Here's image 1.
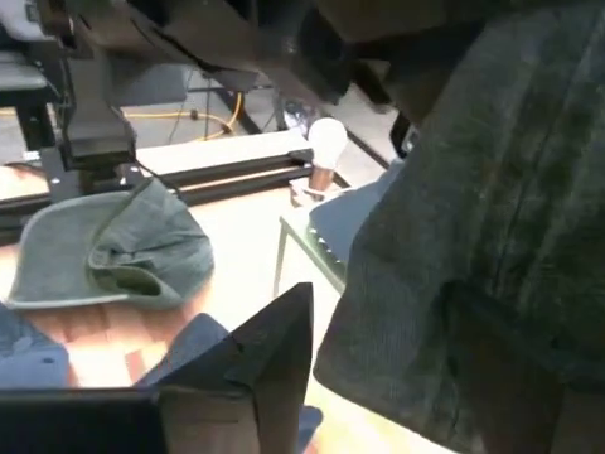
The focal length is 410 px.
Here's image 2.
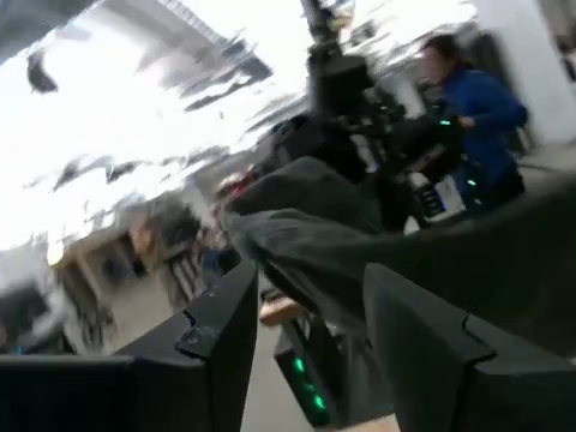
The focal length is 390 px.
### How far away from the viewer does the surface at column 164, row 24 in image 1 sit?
123mm

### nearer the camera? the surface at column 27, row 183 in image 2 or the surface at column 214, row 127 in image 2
The surface at column 27, row 183 in image 2

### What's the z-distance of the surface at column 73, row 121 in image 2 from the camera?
4191mm

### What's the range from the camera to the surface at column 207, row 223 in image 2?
5021mm

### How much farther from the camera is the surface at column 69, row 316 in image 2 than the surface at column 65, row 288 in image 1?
3513mm

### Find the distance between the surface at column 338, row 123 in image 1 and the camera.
632mm

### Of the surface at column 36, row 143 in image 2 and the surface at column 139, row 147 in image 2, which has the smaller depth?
The surface at column 36, row 143 in image 2

